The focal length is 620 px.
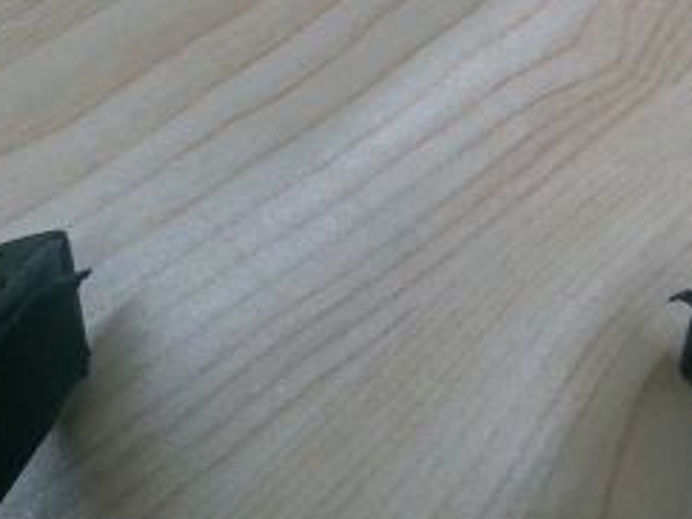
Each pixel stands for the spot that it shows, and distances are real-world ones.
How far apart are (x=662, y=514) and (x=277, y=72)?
10.2 cm

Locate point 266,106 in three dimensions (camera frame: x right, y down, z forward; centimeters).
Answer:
(-1.5, -2.9, 11.9)

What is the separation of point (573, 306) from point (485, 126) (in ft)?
0.12

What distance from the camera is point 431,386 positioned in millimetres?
100

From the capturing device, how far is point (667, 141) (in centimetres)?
11.9

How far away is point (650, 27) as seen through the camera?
0.426ft

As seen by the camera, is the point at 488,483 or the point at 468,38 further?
the point at 468,38

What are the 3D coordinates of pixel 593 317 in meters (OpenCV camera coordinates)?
(0.042, 0.010, 0.105)

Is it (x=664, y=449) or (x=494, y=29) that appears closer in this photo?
(x=664, y=449)

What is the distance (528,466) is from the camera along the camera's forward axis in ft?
0.32

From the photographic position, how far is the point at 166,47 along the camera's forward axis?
0.12m

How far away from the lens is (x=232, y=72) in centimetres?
12.2

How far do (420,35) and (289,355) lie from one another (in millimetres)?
71

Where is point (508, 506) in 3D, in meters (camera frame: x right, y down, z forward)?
(0.025, 0.038, 0.094)

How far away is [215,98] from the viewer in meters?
0.12

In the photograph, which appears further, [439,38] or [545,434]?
[439,38]

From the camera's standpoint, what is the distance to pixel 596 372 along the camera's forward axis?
0.10m

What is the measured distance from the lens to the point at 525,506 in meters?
0.09

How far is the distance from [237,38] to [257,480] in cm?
8.5

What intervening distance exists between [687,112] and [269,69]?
0.08 metres
